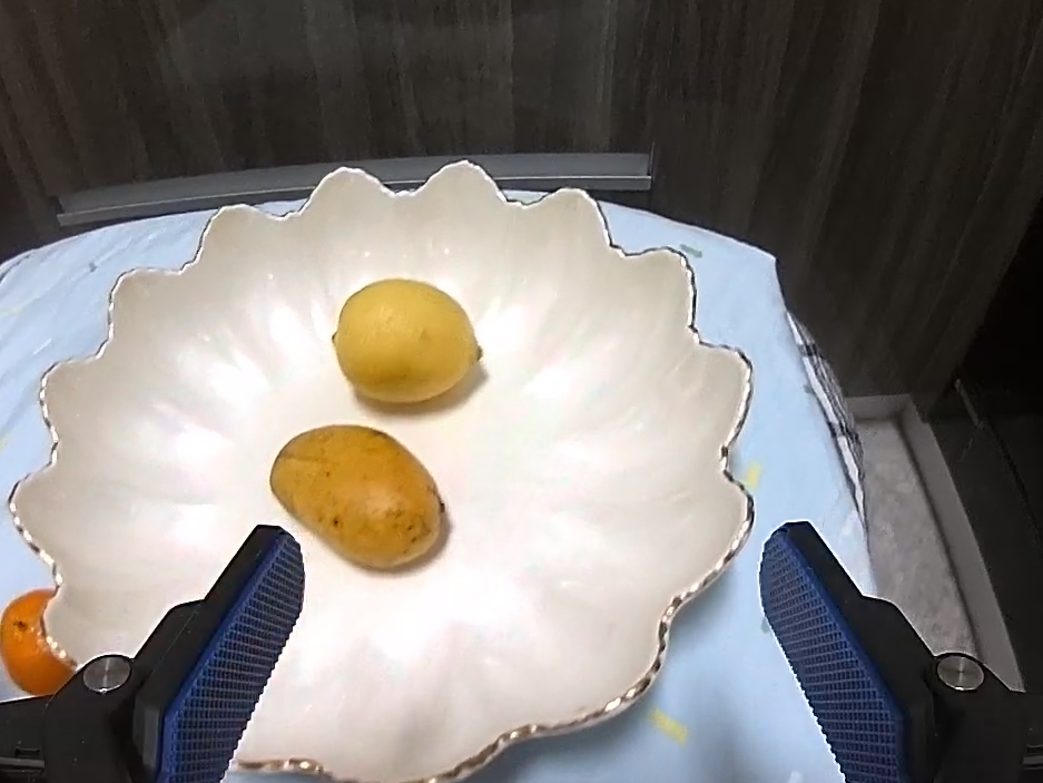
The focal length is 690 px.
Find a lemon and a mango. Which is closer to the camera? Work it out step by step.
Lemon: at (404, 339), depth ≈ 28.2 cm
Mango: at (356, 495), depth ≈ 24.2 cm
Depths: 24.2 < 28.2
Closer to the camera: mango
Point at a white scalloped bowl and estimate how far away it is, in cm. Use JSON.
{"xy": [164, 423], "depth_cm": 28.8}
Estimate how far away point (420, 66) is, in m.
0.507
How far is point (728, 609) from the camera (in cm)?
24.4
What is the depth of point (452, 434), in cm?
30.5
